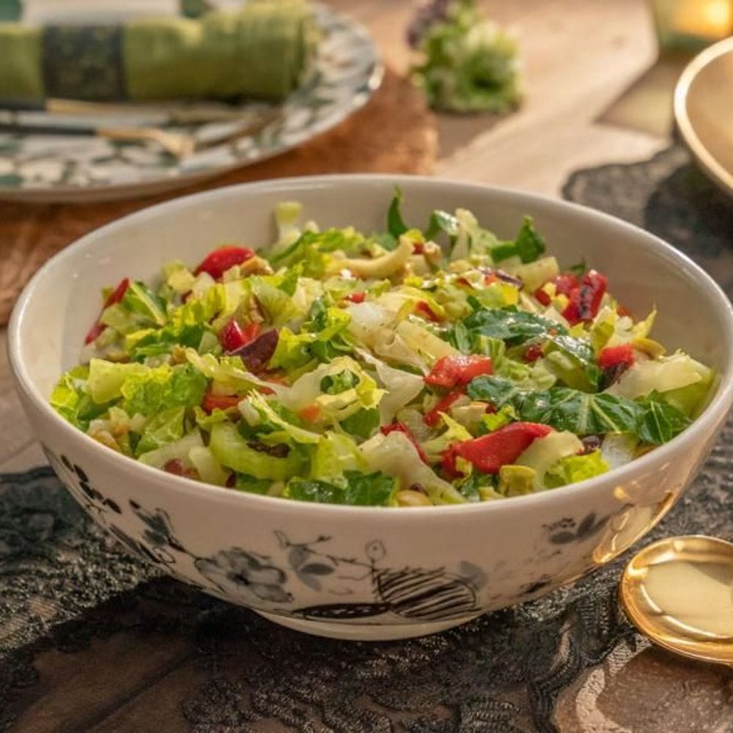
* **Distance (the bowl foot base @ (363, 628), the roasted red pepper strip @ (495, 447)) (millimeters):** 72
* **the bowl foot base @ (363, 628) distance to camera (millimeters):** 616
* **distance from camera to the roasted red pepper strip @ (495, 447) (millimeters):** 605
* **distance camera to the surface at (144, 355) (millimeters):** 672
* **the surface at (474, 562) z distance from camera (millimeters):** 571
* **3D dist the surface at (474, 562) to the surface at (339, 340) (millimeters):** 107
